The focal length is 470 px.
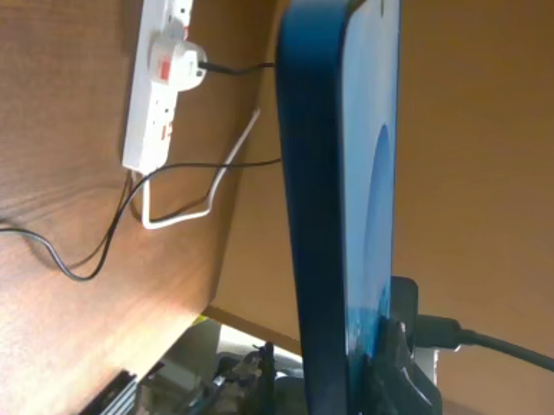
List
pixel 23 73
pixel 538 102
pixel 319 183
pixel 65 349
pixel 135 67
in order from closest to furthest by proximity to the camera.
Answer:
pixel 319 183
pixel 23 73
pixel 135 67
pixel 65 349
pixel 538 102

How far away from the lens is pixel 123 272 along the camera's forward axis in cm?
62.1

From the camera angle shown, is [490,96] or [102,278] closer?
[102,278]

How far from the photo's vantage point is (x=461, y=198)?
80.4cm

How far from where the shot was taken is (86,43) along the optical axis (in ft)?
1.42

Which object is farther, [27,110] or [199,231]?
[199,231]

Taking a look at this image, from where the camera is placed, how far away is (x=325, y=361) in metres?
0.08

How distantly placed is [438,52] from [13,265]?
682 mm

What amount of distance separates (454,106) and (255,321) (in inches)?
23.93

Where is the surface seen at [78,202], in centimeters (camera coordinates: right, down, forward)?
(-19.8, -0.5, 48.9)

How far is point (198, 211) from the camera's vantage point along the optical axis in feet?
2.60

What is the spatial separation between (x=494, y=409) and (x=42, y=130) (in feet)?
3.02

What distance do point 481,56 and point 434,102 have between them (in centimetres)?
10.5

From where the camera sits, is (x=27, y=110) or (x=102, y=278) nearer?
(x=27, y=110)

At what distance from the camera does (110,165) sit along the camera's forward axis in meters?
0.52

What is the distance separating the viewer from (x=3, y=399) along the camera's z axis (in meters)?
0.47

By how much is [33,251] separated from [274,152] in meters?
0.54

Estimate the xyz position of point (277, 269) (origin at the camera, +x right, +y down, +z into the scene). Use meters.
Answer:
(0.003, 0.131, 0.983)

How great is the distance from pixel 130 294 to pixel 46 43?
364 mm

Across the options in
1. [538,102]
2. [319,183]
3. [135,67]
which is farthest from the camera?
[538,102]

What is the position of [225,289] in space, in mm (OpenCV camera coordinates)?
(-110, 180, 1034)

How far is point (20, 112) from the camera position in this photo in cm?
38.7

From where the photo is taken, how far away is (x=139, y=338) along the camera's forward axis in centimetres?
72.5
